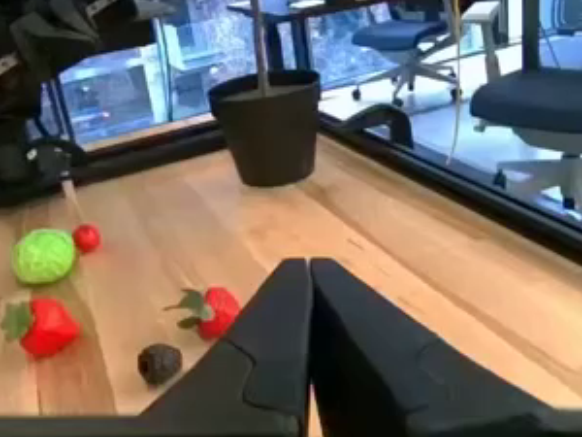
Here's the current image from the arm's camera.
1. Can you tell how far the surface at x=64, y=160 is from the camera?
Options: 310cm | 73cm | 150cm
73cm
2. What's the camera's distance to the surface at x=338, y=67?
Options: 70cm | 373cm | 122cm | 213cm
373cm
3. how far away is the surface at x=567, y=41 from the camera in this shot
Options: 176cm | 249cm
249cm
4. Find the distance between the surface at x=255, y=150 and the camera.
Options: 63cm | 35cm
63cm
5. Give me the depth of the surface at x=565, y=175.
Options: 401cm | 85cm | 239cm | 142cm
239cm
6. Say the depth of the surface at x=342, y=92.
Options: 537cm | 377cm
377cm
7. Find the distance between the surface at x=565, y=175 and the surface at x=342, y=92.
Options: 45cm | 167cm | 87cm | 320cm
167cm
